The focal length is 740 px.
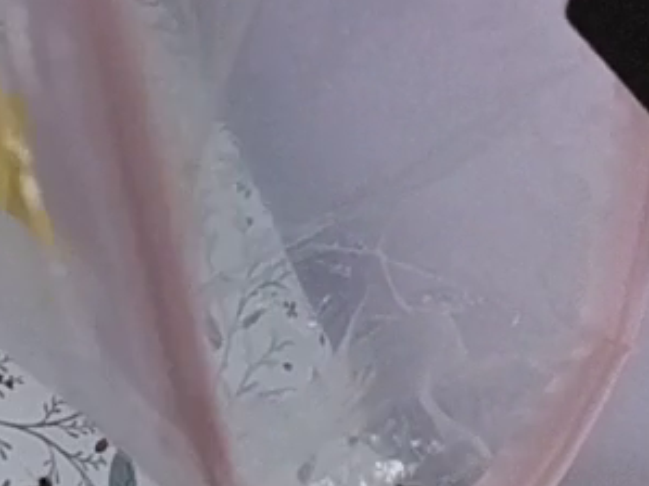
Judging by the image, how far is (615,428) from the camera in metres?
0.530

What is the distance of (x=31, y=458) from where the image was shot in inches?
11.39

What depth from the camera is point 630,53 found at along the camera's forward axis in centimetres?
12.8

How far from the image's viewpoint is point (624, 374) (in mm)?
513
